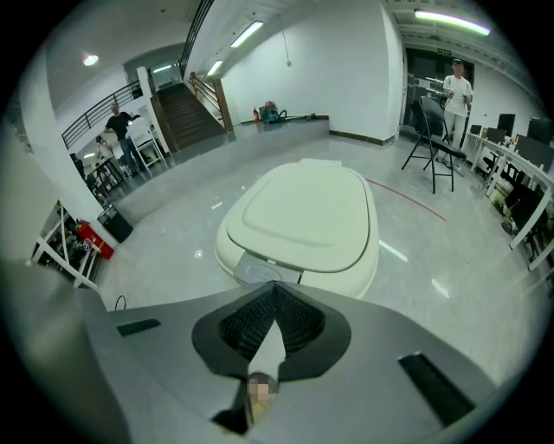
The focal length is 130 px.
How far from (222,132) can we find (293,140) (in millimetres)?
1875

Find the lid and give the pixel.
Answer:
(307,217)

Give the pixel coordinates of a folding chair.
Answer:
[435,129]

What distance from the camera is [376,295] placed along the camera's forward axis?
373 millimetres

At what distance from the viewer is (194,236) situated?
72.1 centimetres

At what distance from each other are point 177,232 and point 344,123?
2.746m

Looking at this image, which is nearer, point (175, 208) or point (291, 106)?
point (175, 208)

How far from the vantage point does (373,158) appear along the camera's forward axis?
47.54 inches

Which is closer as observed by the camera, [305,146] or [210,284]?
[210,284]

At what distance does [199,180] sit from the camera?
1258 mm

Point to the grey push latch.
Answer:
(258, 272)

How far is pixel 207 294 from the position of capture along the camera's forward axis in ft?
1.546

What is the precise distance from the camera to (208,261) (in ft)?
1.913

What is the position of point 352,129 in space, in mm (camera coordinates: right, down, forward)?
(1276, -1521, 1771)

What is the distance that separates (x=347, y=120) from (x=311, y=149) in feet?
3.515

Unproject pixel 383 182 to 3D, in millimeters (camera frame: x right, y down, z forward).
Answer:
(848, -296, 850)

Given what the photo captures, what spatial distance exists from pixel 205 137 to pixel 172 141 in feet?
2.340

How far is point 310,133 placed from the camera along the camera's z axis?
73.73 inches

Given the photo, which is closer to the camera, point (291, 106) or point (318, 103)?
point (318, 103)

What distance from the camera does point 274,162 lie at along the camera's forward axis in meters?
1.371
